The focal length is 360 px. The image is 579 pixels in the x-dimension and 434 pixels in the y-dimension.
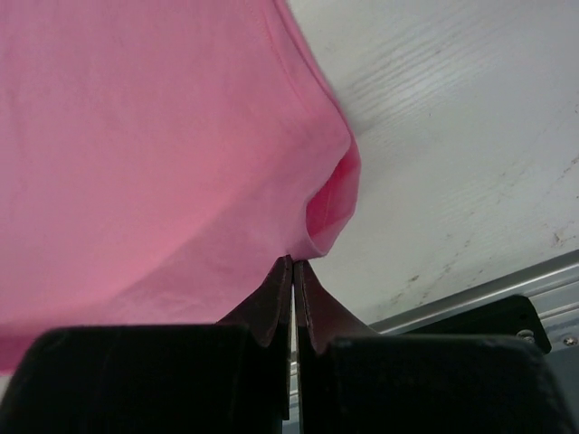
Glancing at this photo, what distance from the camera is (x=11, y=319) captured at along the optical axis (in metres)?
0.345

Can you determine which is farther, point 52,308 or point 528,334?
point 52,308

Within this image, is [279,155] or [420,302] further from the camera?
[420,302]

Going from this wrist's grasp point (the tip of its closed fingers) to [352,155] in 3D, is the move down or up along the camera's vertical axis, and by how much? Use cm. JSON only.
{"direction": "up", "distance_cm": 6.0}

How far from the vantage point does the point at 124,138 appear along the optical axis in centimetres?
22.8

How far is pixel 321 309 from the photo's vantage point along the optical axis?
0.089 metres

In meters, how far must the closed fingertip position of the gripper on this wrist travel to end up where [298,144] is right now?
0.097

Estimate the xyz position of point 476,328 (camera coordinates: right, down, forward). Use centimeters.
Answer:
(1.7, 1.0, 3.4)

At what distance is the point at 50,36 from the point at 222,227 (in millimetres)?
151

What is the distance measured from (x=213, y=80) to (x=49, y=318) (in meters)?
0.292

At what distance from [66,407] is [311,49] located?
0.652 ft

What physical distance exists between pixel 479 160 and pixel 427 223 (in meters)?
0.054

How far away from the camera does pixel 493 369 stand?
3.1 centimetres

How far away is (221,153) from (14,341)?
32.4 centimetres

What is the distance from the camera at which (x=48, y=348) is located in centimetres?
3.3

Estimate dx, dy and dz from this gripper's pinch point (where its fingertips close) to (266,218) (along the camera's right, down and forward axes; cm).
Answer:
(-2.0, -2.1, 10.4)

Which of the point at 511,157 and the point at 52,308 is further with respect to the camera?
the point at 52,308

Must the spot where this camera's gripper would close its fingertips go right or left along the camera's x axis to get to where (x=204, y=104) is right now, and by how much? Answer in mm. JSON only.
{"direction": "left", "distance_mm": 53}

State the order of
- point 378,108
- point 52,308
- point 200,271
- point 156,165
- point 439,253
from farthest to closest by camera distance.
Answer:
point 52,308
point 200,271
point 439,253
point 156,165
point 378,108

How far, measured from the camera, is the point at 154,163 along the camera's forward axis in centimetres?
23.6

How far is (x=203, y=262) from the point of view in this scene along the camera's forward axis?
28.3 centimetres

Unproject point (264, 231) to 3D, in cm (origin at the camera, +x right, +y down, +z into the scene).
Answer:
(-2.3, 0.6, 26.0)

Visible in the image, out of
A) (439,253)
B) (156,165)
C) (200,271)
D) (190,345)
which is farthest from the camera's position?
(200,271)

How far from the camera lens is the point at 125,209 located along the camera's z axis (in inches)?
10.20

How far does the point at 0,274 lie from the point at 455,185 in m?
0.380

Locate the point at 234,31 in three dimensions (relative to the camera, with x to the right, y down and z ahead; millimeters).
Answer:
(-33, -103, 190)

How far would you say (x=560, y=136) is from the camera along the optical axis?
20.9cm
